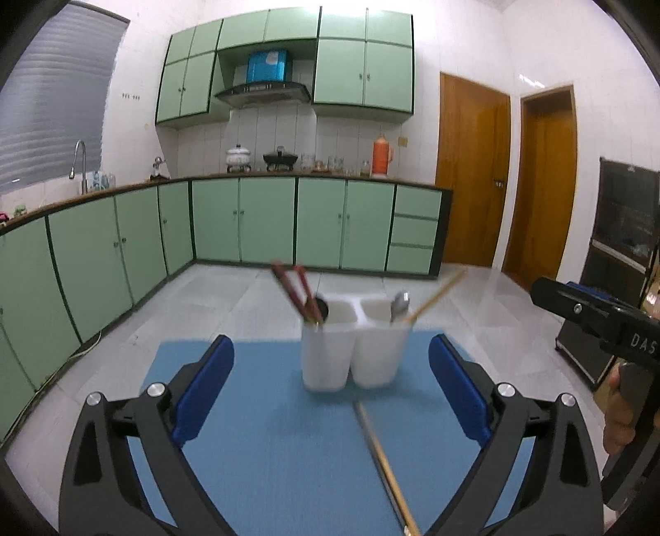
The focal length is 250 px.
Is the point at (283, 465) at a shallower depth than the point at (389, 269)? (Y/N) Y
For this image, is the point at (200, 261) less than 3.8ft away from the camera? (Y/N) N
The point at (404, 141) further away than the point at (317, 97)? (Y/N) Y
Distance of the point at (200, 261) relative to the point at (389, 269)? It's about 5.4ft.
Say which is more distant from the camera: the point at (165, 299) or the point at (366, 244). The more distant is the point at (366, 244).
